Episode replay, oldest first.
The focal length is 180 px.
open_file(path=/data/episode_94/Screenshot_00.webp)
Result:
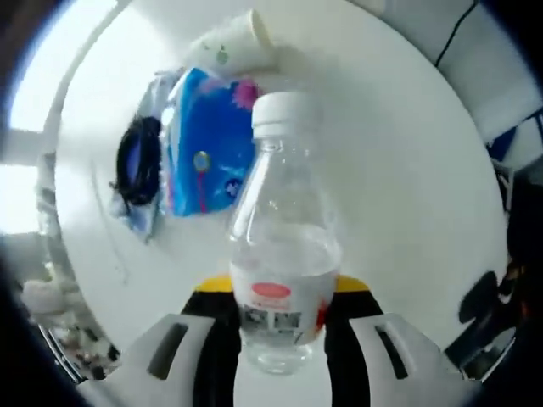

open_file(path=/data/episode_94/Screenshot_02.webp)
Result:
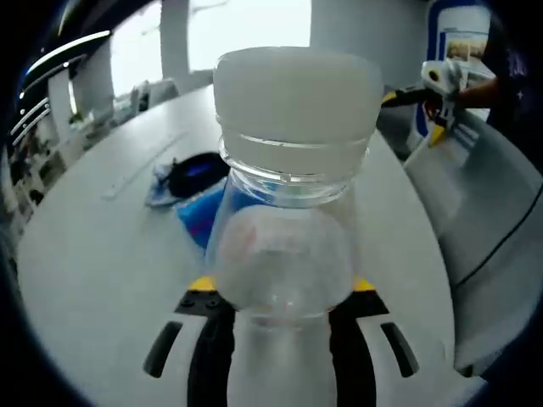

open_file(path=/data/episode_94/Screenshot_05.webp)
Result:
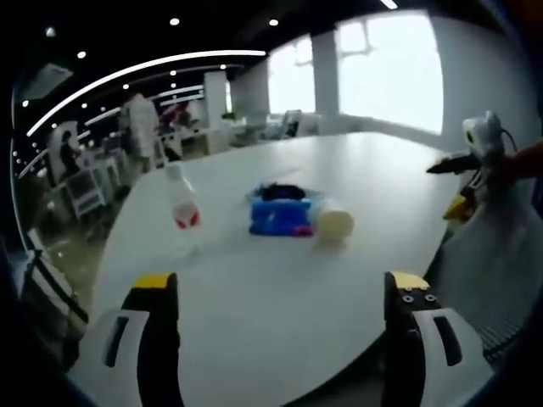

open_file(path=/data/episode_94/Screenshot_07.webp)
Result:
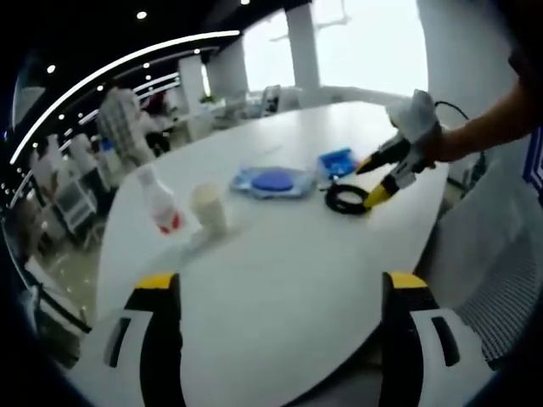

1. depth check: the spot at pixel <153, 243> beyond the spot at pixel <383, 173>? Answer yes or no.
no
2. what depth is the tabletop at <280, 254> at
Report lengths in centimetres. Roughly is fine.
around 29 centimetres
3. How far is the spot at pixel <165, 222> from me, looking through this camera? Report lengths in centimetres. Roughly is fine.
around 25 centimetres
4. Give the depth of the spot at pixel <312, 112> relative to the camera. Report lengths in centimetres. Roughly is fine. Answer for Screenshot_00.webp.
around 7 centimetres
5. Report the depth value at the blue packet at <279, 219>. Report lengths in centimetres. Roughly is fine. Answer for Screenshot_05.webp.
around 37 centimetres
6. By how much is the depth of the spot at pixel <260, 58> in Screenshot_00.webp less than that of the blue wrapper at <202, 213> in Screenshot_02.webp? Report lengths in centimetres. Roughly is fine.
5 centimetres
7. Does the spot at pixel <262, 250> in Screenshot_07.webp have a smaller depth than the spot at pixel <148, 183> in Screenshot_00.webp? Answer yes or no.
no
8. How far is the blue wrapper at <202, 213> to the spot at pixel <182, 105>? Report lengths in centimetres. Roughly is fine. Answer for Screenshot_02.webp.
around 86 centimetres
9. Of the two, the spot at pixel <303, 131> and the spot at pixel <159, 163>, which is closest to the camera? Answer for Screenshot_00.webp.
the spot at pixel <303, 131>
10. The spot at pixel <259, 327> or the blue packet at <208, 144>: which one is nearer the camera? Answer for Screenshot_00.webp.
the spot at pixel <259, 327>
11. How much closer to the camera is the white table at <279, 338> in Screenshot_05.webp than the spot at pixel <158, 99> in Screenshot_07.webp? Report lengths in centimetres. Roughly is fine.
384 centimetres
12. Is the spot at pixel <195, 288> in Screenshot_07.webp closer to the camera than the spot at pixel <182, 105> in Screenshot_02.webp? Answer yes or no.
yes
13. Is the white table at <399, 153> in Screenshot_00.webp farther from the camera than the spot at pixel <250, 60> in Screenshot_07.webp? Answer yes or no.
no
